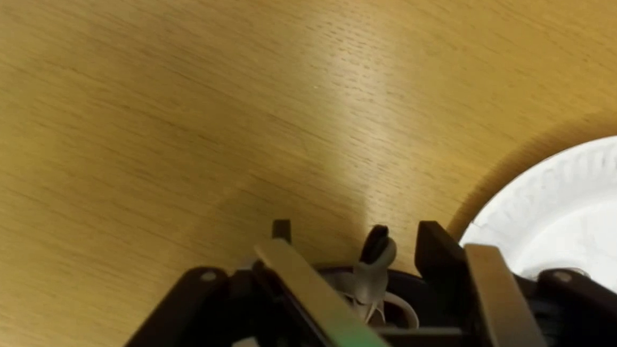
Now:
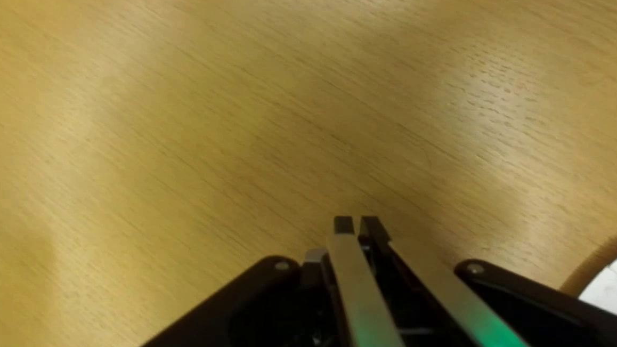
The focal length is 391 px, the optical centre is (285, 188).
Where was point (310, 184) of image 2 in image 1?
[185, 194]
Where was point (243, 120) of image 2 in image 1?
[89, 133]
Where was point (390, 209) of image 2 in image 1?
[276, 205]
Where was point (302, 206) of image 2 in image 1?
[182, 219]
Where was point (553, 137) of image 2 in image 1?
[413, 109]
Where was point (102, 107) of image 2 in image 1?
out of view
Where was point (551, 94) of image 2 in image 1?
[405, 67]
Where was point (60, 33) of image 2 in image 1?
out of view
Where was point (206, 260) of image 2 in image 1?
[80, 304]
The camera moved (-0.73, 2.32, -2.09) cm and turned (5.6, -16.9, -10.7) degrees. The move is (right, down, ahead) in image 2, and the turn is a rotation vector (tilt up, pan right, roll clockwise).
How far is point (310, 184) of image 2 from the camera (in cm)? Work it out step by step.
Match in image 1: (185, 194)
Lens distortion: small
Without the rotation = (185, 194) rotated by (-5.6, 16.9, 10.7) degrees = (299, 224)
Shift in y = 224 - 184 = 40 px
Pixels from centre = 224 - 188 = 36 px
Depth = (focal length * move down - pixels from centre * move ahead) / shift = (391 * 2.32 - 36 * (-2.09)) / 40 = (907.12 - (-75.24)) / 40 = 982.36 / 40 = 24.6 cm
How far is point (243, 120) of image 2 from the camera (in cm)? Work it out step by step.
Match in image 1: (89, 133)
Lens distortion: small
Without the rotation = (89, 133) rotated by (-5.6, 16.9, 10.7) degrees = (227, 153)
Shift in y = 153 - 120 = 33 px
Pixels from centre = 153 - 188 = -35 px
Depth = (focal length * move down - pixels from centre * move ahead) / shift = (391 * 2.32 - (-35) * (-2.09)) / 33 = (907.12 - 73.15) / 33 = 833.97 / 33 = 25.3 cm
